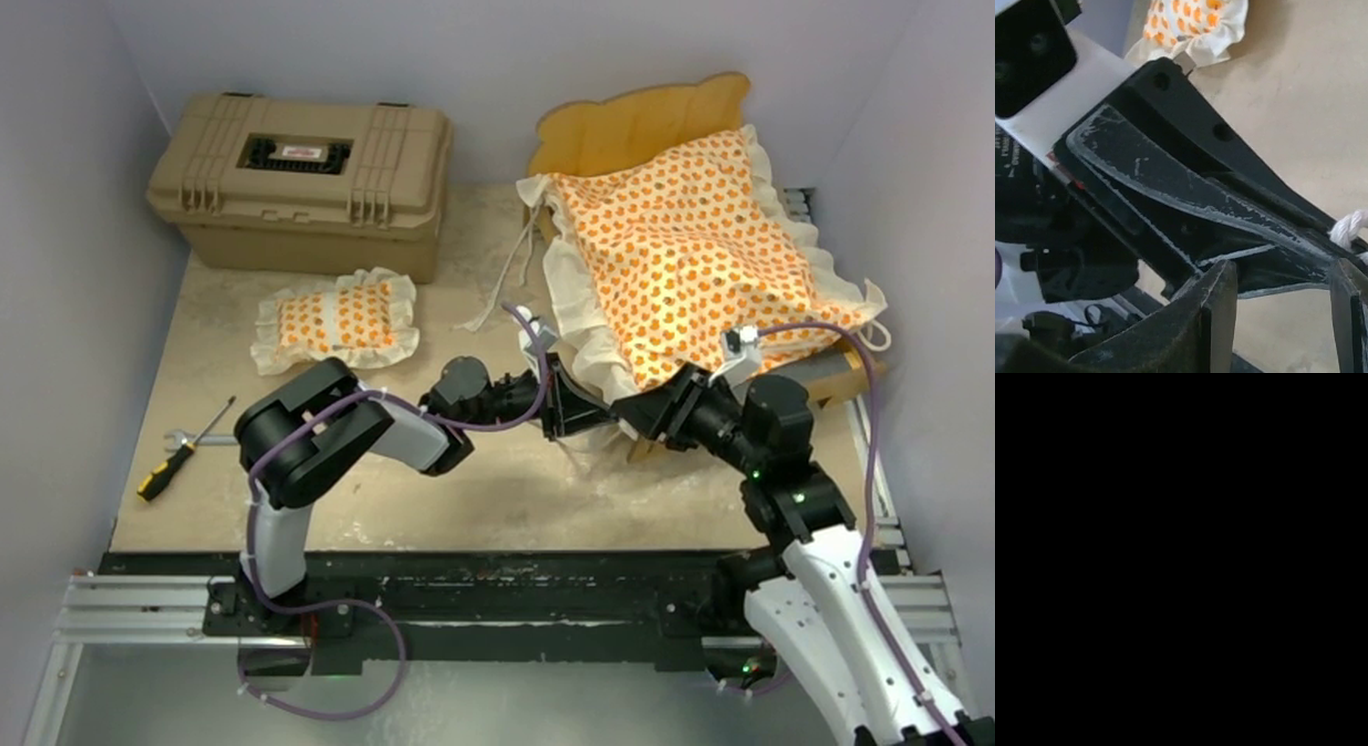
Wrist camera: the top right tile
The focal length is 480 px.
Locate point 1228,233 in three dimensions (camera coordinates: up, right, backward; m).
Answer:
(-0.020, 0.020, -0.203)

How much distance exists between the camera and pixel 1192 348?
80mm

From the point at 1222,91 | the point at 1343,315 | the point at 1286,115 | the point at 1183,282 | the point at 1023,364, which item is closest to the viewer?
the point at 1023,364

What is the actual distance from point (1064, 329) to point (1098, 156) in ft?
1.41

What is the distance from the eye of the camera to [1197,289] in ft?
0.36

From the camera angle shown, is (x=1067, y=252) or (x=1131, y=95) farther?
(x=1067, y=252)

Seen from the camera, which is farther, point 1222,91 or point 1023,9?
point 1222,91

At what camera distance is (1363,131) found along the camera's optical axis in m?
0.36

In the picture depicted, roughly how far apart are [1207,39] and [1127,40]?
1.219 ft

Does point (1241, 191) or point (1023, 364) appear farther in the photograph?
point (1241, 191)

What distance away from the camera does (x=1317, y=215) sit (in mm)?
174

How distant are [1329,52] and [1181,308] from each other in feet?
1.18

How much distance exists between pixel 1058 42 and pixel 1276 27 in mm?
328

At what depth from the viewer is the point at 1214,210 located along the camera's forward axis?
18.2 centimetres

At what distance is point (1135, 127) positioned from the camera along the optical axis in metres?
0.20

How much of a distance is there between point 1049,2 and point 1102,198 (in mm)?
77

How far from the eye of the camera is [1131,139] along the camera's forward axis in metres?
0.20

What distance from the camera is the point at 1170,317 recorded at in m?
0.09

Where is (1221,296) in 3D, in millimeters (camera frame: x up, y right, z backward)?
(-25, 9, -108)

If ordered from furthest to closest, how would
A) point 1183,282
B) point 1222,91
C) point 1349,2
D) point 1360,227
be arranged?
point 1222,91
point 1349,2
point 1183,282
point 1360,227

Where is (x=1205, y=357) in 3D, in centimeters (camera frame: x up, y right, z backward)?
(-3.2, 0.5, -9.1)

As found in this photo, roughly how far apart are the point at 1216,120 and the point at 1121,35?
2.328 ft

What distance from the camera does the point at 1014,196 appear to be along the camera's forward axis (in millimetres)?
271
